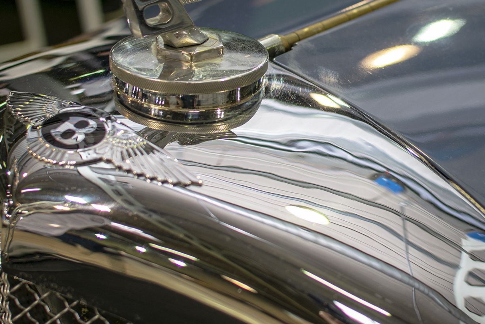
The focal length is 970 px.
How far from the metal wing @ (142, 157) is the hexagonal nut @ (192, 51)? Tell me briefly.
Estimated: 3.0 inches.

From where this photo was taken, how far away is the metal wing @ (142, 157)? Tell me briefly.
Its depth is about 21.3 inches.

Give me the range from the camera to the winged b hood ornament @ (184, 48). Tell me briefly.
The camera is 22.9 inches from the winged b hood ornament @ (184, 48).

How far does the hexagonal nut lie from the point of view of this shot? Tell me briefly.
22.8 inches or so.

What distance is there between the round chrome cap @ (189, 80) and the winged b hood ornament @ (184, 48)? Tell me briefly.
Straight line: 1.2 inches.

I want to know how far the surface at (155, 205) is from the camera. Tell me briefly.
Somewhere near 20.5 inches.

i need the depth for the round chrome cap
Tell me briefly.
Close to 21.9 inches.

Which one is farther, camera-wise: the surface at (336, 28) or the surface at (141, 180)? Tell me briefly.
That would be the surface at (336, 28).

